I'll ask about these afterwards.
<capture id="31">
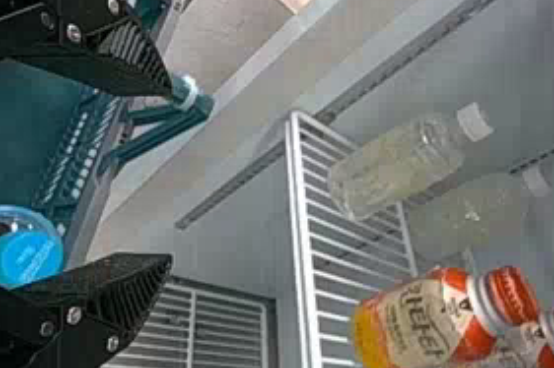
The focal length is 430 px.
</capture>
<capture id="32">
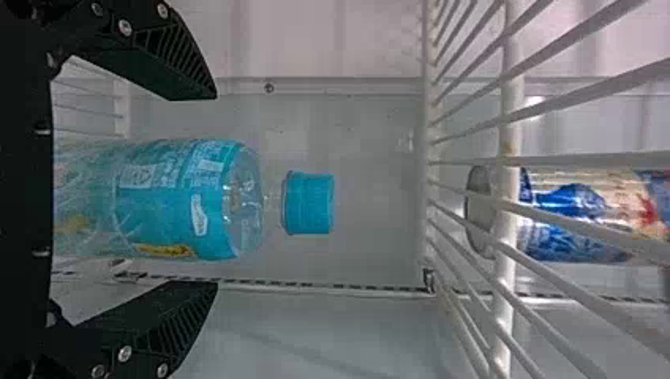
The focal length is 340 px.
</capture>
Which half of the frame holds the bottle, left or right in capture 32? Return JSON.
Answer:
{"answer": "left"}
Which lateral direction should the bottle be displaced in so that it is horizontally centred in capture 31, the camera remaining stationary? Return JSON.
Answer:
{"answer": "left"}
